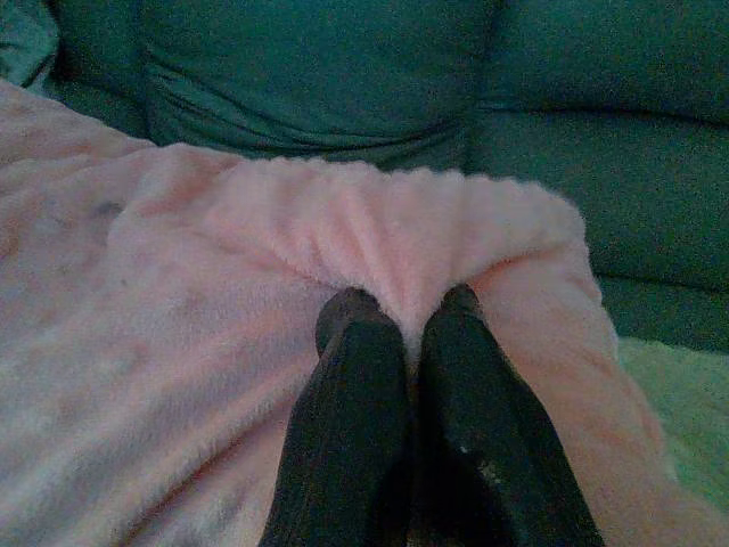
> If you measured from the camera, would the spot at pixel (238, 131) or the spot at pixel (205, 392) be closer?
The spot at pixel (205, 392)
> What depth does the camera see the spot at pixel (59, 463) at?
8.4cm
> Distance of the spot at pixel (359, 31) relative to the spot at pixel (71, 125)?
42.2cm
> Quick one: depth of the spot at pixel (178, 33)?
58.0cm
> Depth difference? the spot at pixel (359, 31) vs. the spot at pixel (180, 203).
38.8cm
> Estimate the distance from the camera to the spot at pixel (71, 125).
20.7cm
